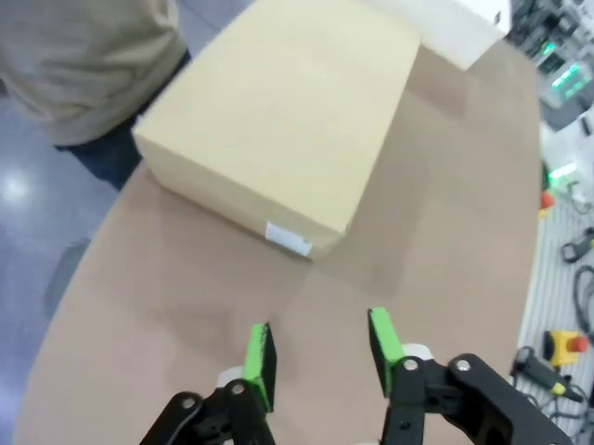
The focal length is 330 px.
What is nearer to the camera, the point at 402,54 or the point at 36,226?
the point at 402,54

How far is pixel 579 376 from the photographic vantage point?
0.58 meters

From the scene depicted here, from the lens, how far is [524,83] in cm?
63.8

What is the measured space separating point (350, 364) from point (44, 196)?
1.41 metres

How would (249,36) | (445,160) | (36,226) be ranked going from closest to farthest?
(249,36) < (445,160) < (36,226)

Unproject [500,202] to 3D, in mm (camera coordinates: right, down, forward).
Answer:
(332, -64, 498)

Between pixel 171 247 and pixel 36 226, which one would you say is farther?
pixel 36 226

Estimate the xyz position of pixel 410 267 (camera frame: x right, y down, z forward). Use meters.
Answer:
(0.141, 0.035, 0.426)

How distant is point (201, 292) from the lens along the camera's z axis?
361 mm

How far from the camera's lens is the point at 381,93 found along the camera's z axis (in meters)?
0.34

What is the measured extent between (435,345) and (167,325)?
1.094 ft

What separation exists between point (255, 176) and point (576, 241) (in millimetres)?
867

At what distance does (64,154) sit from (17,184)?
0.28 meters

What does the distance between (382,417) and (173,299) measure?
0.939 ft

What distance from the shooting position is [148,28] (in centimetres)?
37.1

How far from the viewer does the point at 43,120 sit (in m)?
0.37

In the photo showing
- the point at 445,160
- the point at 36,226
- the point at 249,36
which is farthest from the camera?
the point at 36,226

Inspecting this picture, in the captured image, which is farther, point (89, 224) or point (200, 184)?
point (89, 224)

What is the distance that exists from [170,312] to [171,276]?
0.134ft

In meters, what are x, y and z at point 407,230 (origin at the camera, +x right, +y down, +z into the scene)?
(0.141, -0.014, 0.440)

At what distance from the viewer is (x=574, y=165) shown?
0.65 m

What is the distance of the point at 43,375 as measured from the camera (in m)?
0.29

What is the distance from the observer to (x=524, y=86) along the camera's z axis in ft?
2.08
